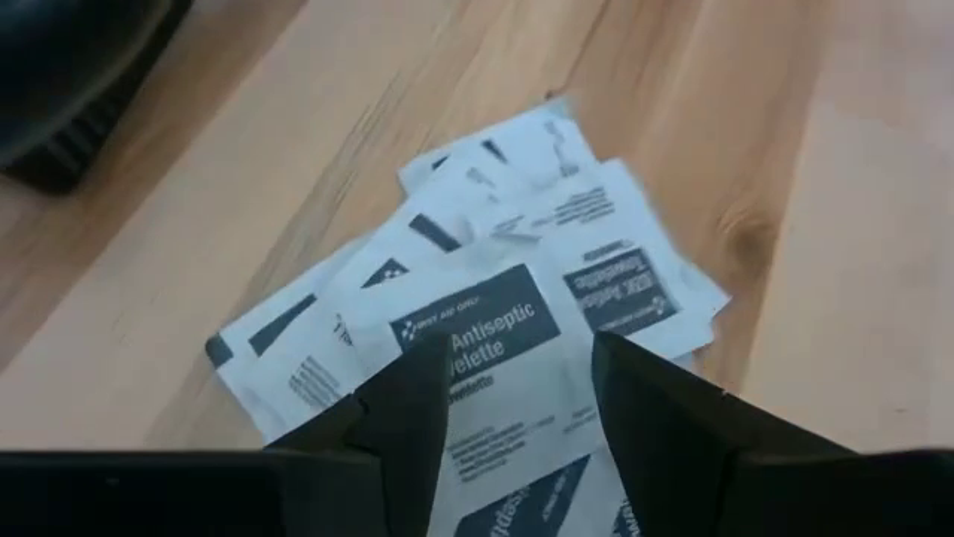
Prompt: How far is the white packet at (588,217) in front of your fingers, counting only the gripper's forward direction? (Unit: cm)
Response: Approx. 4.0 centimetres.

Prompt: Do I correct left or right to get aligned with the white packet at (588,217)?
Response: For the white packet at (588,217), it's right.

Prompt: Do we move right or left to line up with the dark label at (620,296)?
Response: Going by the photo, right.

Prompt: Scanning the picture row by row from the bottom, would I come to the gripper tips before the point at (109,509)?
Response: No.

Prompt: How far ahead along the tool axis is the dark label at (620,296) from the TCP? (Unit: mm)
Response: Approx. 25 millimetres.

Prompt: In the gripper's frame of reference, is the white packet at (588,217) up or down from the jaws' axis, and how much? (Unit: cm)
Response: Go 2.3 centimetres up.

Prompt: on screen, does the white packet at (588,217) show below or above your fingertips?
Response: In the frame, the white packet at (588,217) is above the fingertips.

